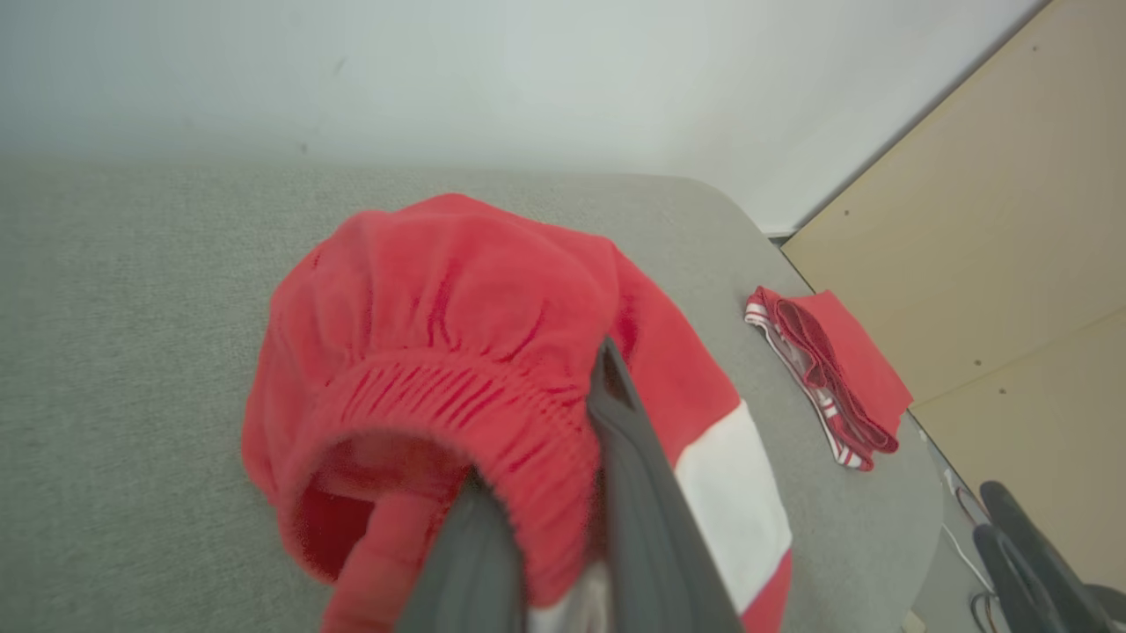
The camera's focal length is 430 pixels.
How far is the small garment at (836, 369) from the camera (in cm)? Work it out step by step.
Real size ≈ 15.3 cm
Opposite edges: (790, 298), (889, 452)
Apparent size = √((889 − 790)² + (452 − 298)²) = 183 px
Distance from the camera = focal length × real size ÷ apparent size = 430 × 15.3 ÷ 183 = 36.0 cm
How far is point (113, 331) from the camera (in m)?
0.173
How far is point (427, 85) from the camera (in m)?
0.439
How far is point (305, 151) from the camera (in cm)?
42.8
